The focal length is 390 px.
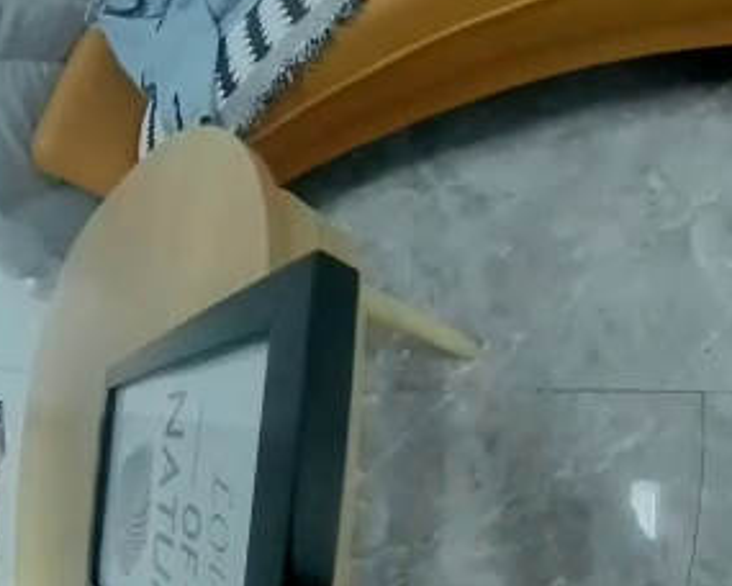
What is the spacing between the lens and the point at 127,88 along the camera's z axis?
64.6 cm

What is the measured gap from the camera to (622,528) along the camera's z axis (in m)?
0.372

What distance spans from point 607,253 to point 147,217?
1.745 feet

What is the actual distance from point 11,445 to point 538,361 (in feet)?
4.285

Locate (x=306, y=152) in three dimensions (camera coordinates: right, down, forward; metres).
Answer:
(-0.082, -0.213, 0.608)

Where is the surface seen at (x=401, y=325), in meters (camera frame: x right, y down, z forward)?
(0.038, 0.033, 0.424)

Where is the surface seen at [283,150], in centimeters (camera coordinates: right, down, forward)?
(-11.3, -21.3, 58.9)

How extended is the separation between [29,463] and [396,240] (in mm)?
654

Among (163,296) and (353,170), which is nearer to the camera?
(163,296)

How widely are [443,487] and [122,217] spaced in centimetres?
50.3

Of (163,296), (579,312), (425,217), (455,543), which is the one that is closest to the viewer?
(163,296)

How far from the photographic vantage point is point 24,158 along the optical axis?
0.541 m

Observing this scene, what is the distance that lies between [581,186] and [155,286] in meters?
0.574

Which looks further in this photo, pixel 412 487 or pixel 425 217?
pixel 425 217

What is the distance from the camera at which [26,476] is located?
0.317 metres

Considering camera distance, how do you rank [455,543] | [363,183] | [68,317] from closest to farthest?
[68,317] < [455,543] < [363,183]

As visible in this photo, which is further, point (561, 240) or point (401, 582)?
point (561, 240)

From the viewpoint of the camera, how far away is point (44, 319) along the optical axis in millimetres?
422

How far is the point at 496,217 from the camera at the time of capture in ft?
2.044

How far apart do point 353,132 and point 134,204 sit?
0.353 meters

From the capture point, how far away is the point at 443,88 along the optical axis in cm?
50.0

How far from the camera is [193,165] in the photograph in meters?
0.248

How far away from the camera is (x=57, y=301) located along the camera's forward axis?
0.395 metres
